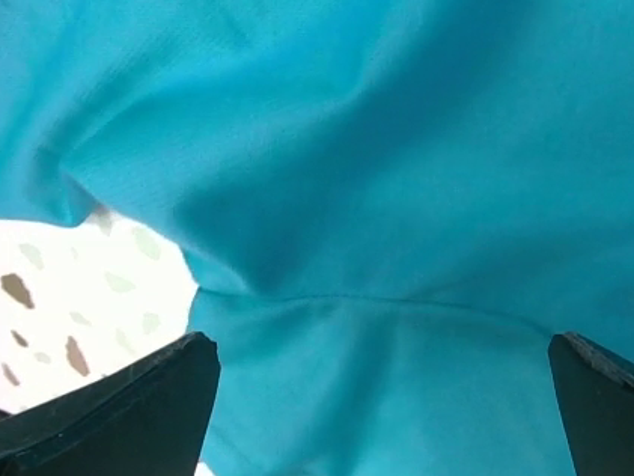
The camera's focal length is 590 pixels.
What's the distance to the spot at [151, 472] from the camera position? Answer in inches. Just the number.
4.3
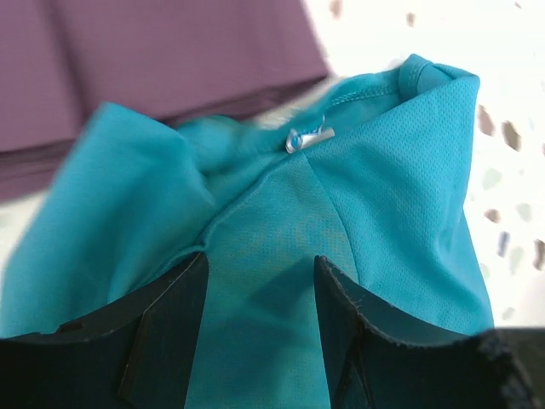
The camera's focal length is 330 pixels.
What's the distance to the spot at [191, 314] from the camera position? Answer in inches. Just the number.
4.7
